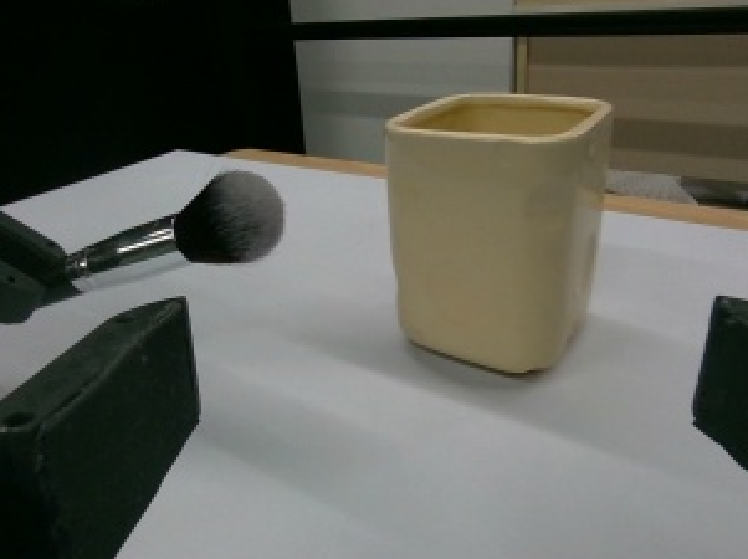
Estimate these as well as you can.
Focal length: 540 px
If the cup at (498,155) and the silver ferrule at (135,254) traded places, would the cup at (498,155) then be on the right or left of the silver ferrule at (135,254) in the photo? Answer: Left.
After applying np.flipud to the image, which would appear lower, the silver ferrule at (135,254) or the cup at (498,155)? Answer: The cup.
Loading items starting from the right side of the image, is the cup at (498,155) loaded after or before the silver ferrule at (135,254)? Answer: Before.
